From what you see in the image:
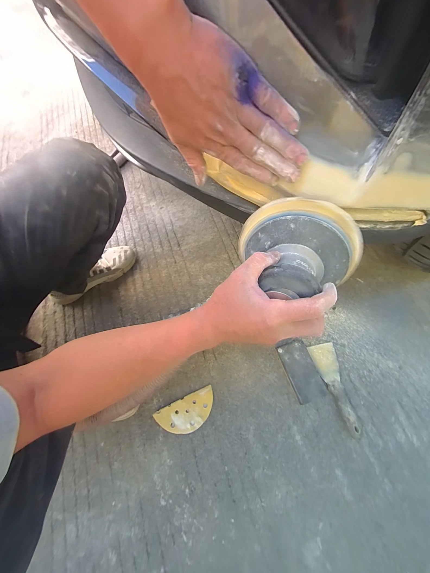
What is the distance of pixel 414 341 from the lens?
52.9 centimetres

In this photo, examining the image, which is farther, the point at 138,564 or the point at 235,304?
the point at 138,564

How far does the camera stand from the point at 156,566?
15.93 inches

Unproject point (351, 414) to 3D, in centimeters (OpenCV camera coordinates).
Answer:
(29.3, 27.4, 45.3)

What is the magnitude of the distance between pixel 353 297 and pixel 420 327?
170 mm

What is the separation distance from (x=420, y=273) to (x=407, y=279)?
0.137 feet

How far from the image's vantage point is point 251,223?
10.76 inches

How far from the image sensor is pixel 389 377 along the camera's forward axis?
50.0 centimetres

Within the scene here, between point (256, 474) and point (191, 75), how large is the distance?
0.638m

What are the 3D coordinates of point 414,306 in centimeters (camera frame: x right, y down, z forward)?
(53.3, 5.3, 56.5)

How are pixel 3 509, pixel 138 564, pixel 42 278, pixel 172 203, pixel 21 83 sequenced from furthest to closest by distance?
pixel 21 83
pixel 172 203
pixel 138 564
pixel 42 278
pixel 3 509

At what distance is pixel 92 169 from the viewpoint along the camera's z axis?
0.970ft

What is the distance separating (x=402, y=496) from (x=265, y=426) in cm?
28.1

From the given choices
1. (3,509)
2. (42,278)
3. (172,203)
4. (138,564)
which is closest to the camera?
(3,509)

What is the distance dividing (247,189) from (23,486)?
0.421 metres

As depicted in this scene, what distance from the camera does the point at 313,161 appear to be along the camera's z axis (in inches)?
8.47

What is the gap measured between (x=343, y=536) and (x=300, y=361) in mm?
315

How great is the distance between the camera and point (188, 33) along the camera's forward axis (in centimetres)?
16.7

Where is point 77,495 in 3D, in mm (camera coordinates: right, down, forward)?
(-304, 464, 467)

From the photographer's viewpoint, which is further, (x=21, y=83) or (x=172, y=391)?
(x=21, y=83)

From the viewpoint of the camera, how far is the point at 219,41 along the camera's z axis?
0.563ft

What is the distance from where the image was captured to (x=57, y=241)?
335 mm

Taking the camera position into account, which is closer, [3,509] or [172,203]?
[3,509]
